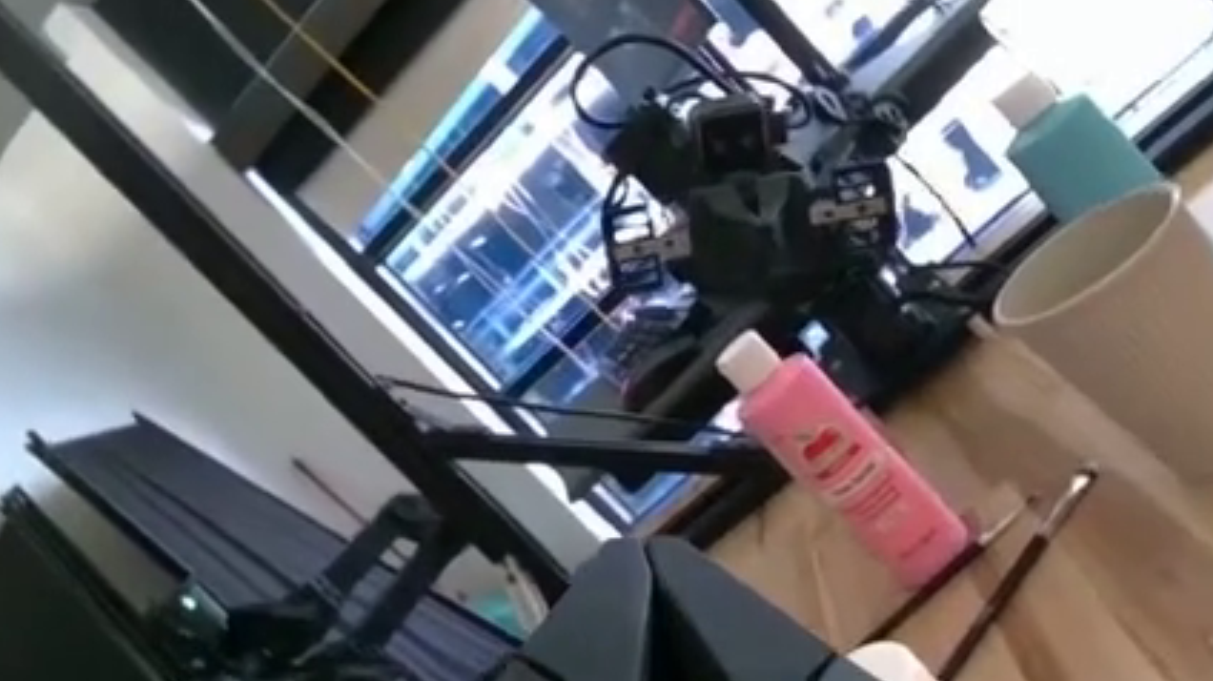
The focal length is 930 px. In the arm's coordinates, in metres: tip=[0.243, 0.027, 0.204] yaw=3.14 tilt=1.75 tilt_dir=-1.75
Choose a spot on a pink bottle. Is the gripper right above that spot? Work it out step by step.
Pink bottle: pixel (816, 430)
Going straight down, the gripper lands: below the image
Offset right in the image ≈ 0.062 m
Offset up in the image ≈ 0.367 m
Image right, in the arm's axes = (cos(yaw), sin(yaw)) = (cos(3.14), sin(3.14)) = (-1.000, 0.002)
Image up, in the arm's axes = (-sin(yaw), cos(yaw)) = (-0.002, -1.000)
Move = offset right × image right + offset up × image up = 0.062 × (-1.000, 0.002) + 0.367 × (-0.002, -1.000) = (-0.063, -0.367) m
Target = tip + move = (0.243, 0.027) + (-0.063, -0.367) = (0.180, -0.340) m
Length of the move = √((-0.063)² + (-0.367)²) = 0.372 m
Lined up (within 0.02 m)? 0.372 ≥ 0.02, so no
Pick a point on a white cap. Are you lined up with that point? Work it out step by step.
White cap: pixel (745, 359)
Going straight down, the gripper lands: below the image
Offset right in the image ≈ 0.061 m
Offset up in the image ≈ 0.380 m
Image right, in the arm's axes = (cos(yaw), sin(yaw)) = (cos(3.14), sin(3.14)) = (-1.000, 0.002)
Image up, in the arm's axes = (-sin(yaw), cos(yaw)) = (-0.002, -1.000)
Move = offset right × image right + offset up × image up = 0.061 × (-1.000, 0.002) + 0.380 × (-0.002, -1.000) = (-0.062, -0.380) m
Target = tip + move = (0.243, 0.027) + (-0.062, -0.380) = (0.181, -0.353) m
Length of the move = √((-0.062)² + (-0.380)²) = 0.385 m
Lined up (within 0.02 m)? 0.385 ≥ 0.02, so no
